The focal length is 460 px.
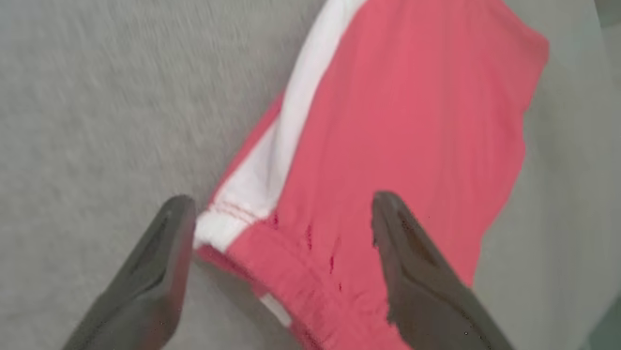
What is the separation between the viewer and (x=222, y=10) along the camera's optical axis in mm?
189

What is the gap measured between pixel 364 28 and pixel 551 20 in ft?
1.139

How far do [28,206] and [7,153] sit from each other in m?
0.017

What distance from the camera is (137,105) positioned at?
0.160 metres

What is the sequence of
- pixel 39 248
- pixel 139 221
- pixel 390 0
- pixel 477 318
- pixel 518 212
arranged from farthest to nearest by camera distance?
pixel 518 212
pixel 390 0
pixel 139 221
pixel 39 248
pixel 477 318

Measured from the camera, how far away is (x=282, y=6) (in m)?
0.212

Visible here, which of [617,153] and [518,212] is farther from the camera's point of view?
[617,153]

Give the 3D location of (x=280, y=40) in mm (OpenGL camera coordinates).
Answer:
(-14, 62, -208)

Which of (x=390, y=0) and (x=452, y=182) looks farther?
(x=452, y=182)

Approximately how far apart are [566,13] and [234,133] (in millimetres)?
486

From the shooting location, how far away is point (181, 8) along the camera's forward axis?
175mm

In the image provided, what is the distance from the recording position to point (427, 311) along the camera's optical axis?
3.01 inches

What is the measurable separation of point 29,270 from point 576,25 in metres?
0.599

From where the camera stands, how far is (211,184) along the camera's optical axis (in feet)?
0.584

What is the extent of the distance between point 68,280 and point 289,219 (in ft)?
0.245

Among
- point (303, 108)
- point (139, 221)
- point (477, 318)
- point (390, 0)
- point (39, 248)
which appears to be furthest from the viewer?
point (390, 0)

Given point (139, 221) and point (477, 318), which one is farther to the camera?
point (139, 221)

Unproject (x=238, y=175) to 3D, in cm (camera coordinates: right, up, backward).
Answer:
(-2.6, 0.0, -16.7)

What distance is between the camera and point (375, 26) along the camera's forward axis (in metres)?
0.226

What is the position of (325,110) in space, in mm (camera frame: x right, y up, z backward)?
(6, 27, -190)

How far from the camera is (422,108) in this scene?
0.254 metres

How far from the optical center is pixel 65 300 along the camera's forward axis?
0.139 metres

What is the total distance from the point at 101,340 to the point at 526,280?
38.3 cm
